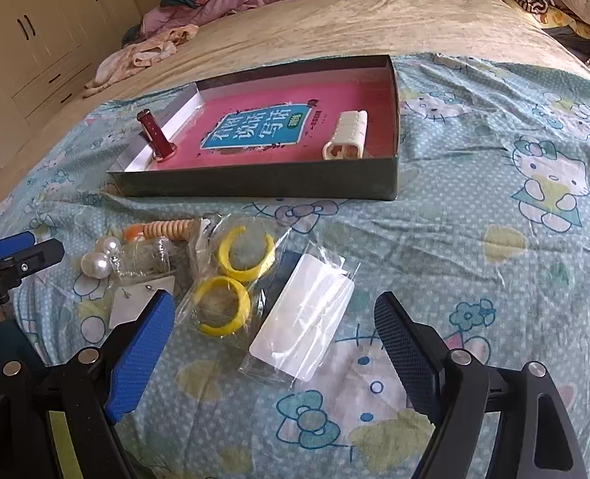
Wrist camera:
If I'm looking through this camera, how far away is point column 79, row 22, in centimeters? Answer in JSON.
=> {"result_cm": 144.5}
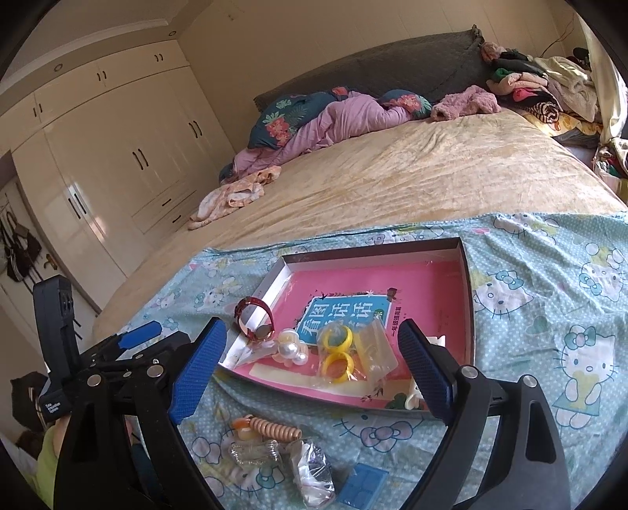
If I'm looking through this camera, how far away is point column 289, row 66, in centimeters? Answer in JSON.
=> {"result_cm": 177.4}
